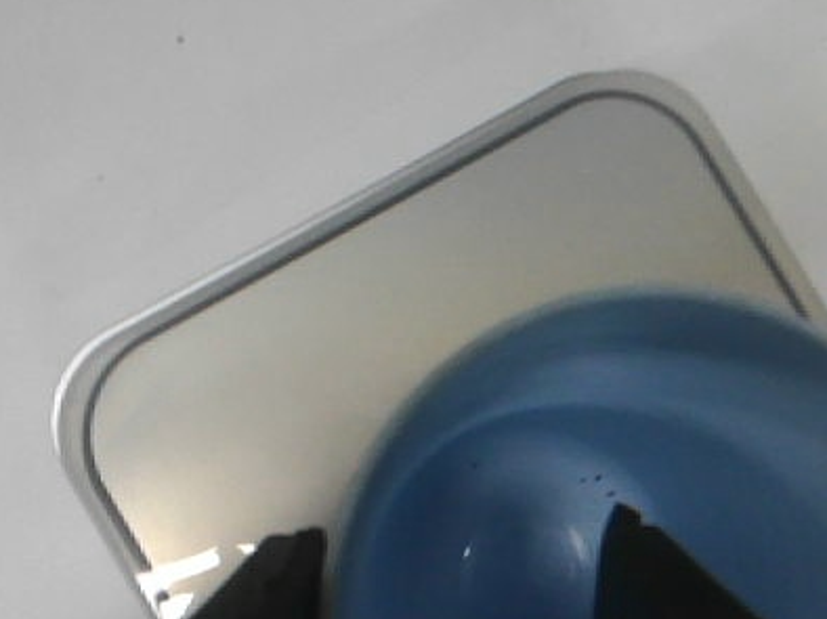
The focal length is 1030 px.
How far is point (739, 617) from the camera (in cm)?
9.8
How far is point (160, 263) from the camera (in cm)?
22.5
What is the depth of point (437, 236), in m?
0.20
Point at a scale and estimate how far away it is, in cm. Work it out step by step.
Position in the image: (219, 420)
Edges: (76, 486), (748, 184)
Apparent size = sqrt((748 - 76)^2 + (486 - 184)^2) = 737 px
True size ≈ 14.0 cm
Distance from the camera = focal length * true size / apparent size = 1030 * 14.0 / 737 = 19.6 cm
